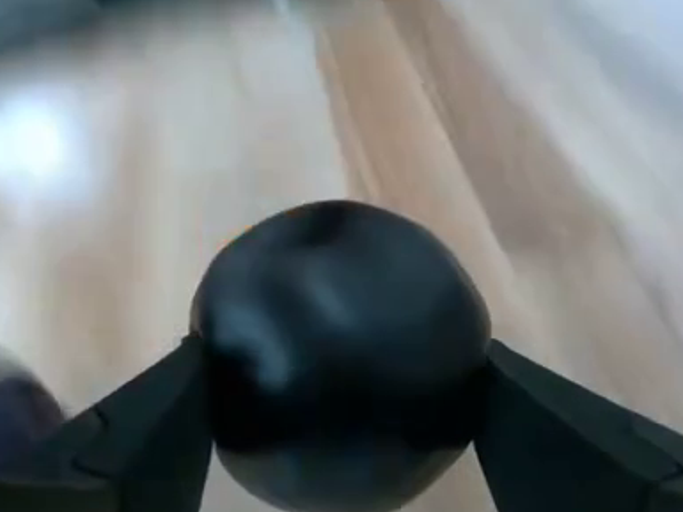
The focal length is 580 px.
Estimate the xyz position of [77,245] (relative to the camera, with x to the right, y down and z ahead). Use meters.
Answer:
(-0.119, -0.005, 0.250)

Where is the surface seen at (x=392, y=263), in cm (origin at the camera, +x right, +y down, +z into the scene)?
(0.8, 0.1, 9.4)

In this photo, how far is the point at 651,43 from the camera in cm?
25.8

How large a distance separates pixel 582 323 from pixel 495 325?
0.024 metres

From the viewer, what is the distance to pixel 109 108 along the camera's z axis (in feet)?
1.104

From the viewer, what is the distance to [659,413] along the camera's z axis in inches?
5.87

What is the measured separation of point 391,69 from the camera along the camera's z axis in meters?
0.292

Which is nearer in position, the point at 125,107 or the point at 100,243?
the point at 100,243

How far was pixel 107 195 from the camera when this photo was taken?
0.272 metres

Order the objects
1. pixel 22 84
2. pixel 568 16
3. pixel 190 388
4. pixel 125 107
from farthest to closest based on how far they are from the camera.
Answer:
pixel 22 84 > pixel 125 107 > pixel 568 16 > pixel 190 388

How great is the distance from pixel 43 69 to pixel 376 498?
0.425 m

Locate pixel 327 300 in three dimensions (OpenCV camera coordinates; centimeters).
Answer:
(-0.2, 0.7, 8.9)

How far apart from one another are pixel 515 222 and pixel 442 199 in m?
0.028

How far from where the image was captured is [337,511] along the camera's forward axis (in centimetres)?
9.6

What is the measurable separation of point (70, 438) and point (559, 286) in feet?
0.503

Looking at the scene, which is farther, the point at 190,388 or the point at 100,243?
the point at 100,243

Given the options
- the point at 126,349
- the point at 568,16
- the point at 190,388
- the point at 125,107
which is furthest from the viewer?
the point at 125,107

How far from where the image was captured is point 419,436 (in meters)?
0.090

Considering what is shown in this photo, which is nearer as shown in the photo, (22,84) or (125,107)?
(125,107)

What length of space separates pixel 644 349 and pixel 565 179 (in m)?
0.073

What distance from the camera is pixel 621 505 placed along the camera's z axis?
0.065 m

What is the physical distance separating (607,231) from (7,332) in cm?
22.3

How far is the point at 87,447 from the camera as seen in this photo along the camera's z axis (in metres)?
0.062
